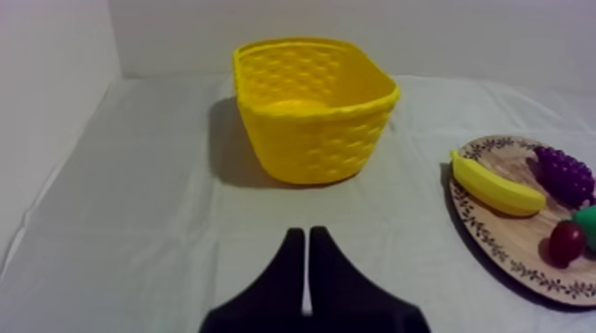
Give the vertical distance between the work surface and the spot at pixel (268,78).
About 5.0 cm.
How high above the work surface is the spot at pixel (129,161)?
About 0.0 cm.
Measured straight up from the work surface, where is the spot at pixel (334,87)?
About 3.5 cm.
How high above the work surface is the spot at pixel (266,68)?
About 6.6 cm.
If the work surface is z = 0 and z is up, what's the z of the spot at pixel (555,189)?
About 1.5 cm.
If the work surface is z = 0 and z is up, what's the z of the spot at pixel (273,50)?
About 9.7 cm.
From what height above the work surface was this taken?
About 29.1 cm.
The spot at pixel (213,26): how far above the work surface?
About 9.9 cm.
